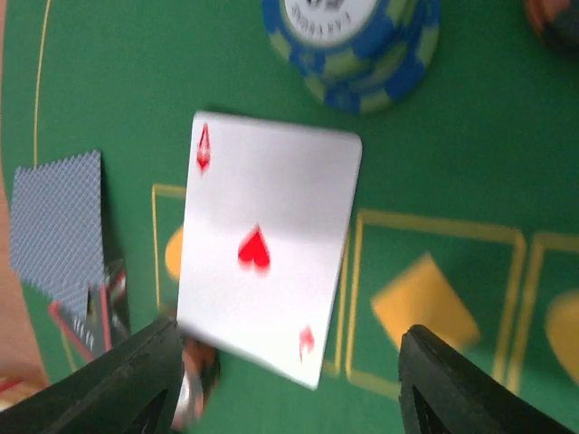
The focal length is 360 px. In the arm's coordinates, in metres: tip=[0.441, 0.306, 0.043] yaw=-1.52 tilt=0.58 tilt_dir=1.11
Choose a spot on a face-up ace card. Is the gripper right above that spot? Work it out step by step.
Face-up ace card: at (272, 184)
Going straight down, the gripper lands at: (329, 309)
Gap right in the picture ≈ -0.022 m
Gap up in the picture ≈ 0.040 m
Picture right, in the arm's axes = (cos(yaw), sin(yaw)) = (cos(-1.52), sin(-1.52)) = (0.051, -0.999)
Picture up, in the arm's axes = (-sin(yaw), cos(yaw)) = (0.999, 0.051)
Move = gap right × picture right + gap up × picture up = -0.022 × (0.051, -0.999) + 0.040 × (0.999, 0.051) = (0.039, 0.024) m
Goal = tip + move = (0.441, 0.306) + (0.039, 0.024) = (0.480, 0.330) m
Length of the move = √(0.039² + 0.024²) = 0.046 m
Lined up (within 0.02 m)? 0.046 ≥ 0.02, so no
